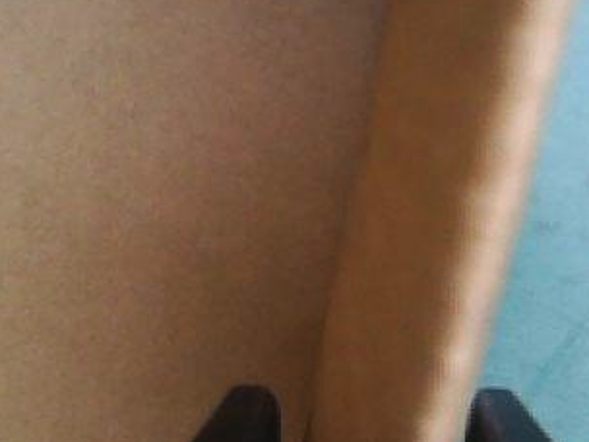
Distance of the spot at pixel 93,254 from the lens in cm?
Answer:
17.7 centimetres
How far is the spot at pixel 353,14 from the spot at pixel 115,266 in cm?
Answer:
6.3 centimetres
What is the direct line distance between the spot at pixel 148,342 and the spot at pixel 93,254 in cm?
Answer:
1.9 centimetres
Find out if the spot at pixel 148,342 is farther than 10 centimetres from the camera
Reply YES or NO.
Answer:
YES
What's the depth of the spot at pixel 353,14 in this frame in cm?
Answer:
16.9 centimetres
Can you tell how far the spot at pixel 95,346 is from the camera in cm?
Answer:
18.0 centimetres
